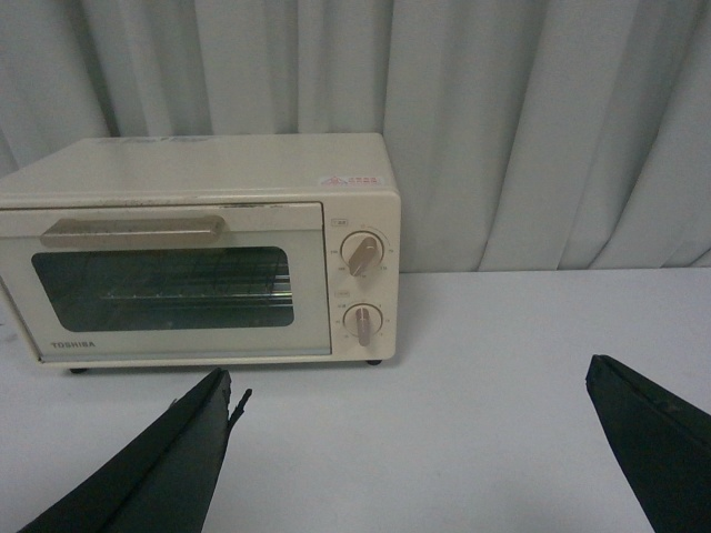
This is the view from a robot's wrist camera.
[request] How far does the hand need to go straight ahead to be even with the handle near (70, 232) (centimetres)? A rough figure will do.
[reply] 23 cm
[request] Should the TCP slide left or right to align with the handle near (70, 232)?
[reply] Left
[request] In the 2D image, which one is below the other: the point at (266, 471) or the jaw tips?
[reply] The point at (266, 471)
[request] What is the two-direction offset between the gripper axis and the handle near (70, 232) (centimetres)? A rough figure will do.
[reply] 23 cm to the left / 7 cm down
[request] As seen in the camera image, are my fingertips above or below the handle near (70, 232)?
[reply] Below
